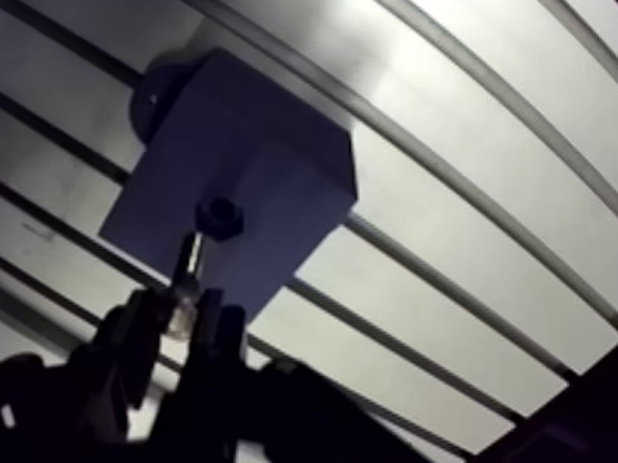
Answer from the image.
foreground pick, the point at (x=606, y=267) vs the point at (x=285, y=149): the point at (x=285, y=149)
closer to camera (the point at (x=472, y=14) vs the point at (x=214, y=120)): the point at (x=214, y=120)
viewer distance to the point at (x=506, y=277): 304 mm
